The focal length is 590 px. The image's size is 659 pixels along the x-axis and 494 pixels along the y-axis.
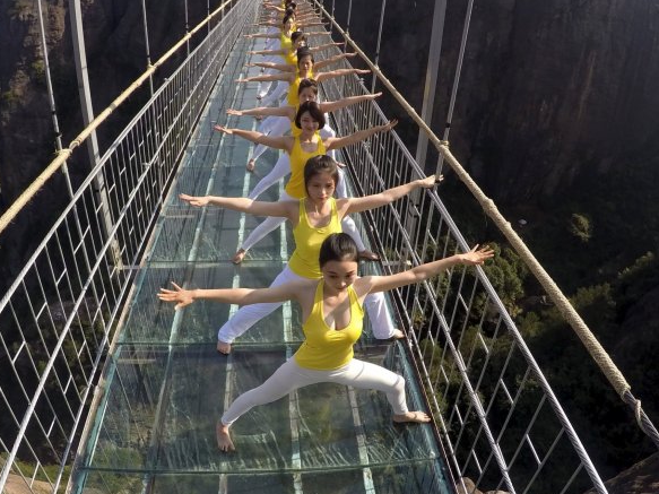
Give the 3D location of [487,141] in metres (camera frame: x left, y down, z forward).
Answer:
(-8.70, -5.80, 32.17)

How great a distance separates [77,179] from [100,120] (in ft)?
75.6

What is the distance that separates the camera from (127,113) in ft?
85.7

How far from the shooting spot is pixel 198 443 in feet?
9.12

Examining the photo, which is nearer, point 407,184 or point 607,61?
point 407,184

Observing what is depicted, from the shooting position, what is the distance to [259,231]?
4.11 m

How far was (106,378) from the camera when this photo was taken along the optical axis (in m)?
2.97

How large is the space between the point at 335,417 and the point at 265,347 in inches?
25.3

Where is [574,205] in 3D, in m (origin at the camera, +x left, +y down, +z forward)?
(-13.22, -2.27, 31.63)

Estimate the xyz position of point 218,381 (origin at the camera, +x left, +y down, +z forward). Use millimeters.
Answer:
(583, 705, 3149)

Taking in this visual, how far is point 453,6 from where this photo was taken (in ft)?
99.3

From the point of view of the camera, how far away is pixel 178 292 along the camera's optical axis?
7.83 feet

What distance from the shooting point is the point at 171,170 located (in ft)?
18.1

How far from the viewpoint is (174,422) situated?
9.46ft

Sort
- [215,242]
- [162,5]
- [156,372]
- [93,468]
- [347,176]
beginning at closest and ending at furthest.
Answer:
[93,468]
[156,372]
[215,242]
[347,176]
[162,5]

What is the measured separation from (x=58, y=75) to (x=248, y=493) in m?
30.8

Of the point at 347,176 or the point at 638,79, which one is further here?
the point at 638,79

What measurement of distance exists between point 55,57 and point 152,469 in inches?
1231

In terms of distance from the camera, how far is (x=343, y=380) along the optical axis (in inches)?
102

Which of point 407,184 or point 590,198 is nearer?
point 407,184

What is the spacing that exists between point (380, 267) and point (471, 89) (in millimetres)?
29661

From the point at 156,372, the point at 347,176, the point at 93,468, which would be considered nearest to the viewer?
the point at 93,468

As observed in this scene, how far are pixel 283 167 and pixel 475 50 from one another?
2933 cm
